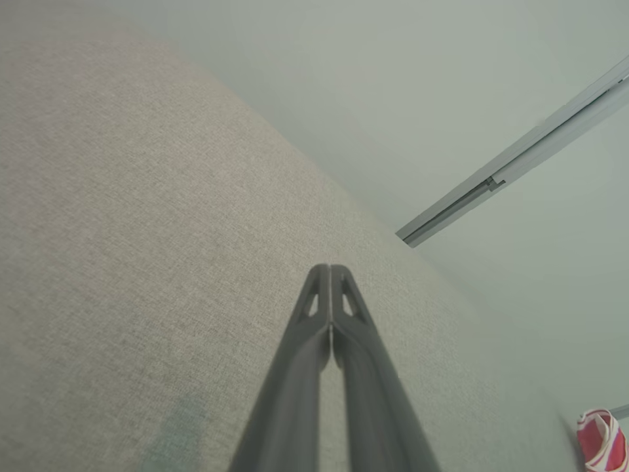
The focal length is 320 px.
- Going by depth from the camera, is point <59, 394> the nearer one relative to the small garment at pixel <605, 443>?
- Yes
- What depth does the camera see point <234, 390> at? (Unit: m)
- Approximately 0.169 m.
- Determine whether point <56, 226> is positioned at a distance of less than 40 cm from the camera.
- Yes
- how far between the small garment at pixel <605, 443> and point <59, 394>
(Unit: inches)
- My estimate is 23.2 in.
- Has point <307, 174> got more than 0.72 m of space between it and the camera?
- No
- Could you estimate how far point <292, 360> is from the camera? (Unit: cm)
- The camera is 6.9 cm from point <292, 360>.
